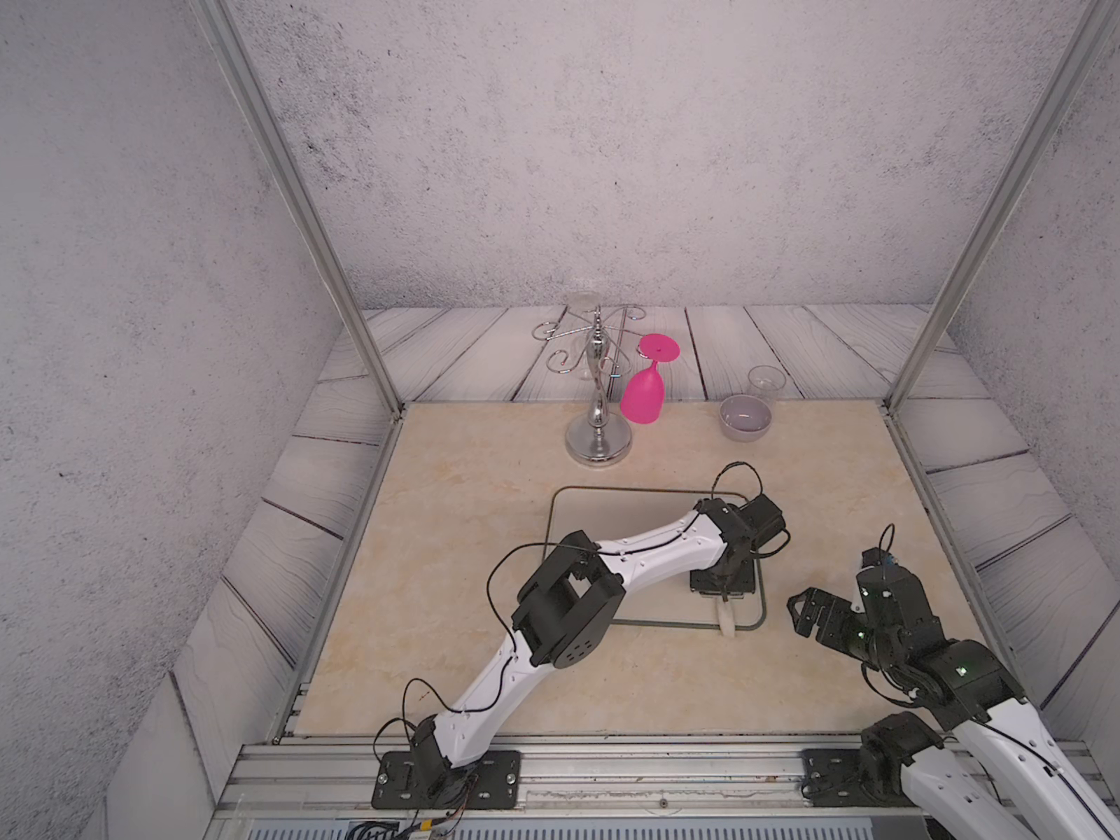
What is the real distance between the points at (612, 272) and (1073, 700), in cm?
102.6
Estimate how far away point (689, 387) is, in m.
1.24
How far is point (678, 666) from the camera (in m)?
0.86
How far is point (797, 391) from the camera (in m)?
1.26
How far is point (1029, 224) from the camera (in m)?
0.87
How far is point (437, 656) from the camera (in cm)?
86.7
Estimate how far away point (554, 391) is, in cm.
125.3
